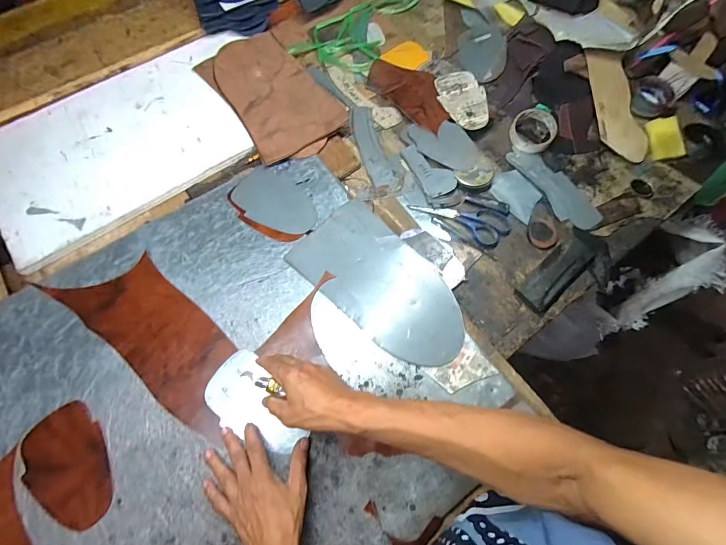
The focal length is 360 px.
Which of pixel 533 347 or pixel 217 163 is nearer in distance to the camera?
pixel 217 163

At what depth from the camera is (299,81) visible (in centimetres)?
71.9

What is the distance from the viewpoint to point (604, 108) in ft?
2.373

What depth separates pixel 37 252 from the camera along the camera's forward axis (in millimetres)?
607

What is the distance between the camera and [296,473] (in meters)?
0.452

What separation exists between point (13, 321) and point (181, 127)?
43.0cm

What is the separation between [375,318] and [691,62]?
0.815 metres

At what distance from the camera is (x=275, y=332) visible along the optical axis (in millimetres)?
553

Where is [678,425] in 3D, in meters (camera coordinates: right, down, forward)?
(1.174, 0.570, 1.334)

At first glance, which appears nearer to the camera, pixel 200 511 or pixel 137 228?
pixel 200 511

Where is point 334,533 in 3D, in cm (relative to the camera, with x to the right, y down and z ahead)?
(-3.5, 32.4, 44.6)

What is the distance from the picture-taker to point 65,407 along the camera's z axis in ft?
1.665

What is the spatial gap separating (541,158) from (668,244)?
46.9cm

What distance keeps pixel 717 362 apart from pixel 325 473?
165.6cm

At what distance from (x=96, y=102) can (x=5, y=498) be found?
67.7 cm

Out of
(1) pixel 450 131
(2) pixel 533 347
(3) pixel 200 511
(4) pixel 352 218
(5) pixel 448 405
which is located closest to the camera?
(5) pixel 448 405

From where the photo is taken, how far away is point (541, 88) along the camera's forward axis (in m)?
0.774

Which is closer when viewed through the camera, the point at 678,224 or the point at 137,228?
the point at 137,228

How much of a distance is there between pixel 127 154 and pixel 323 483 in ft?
2.188

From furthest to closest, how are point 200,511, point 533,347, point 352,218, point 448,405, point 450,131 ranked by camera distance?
point 533,347 → point 450,131 → point 352,218 → point 200,511 → point 448,405

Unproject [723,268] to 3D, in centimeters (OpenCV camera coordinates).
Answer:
(75.1, -0.7, 74.8)

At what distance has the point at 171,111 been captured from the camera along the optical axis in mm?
715

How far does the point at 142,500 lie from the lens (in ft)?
1.535
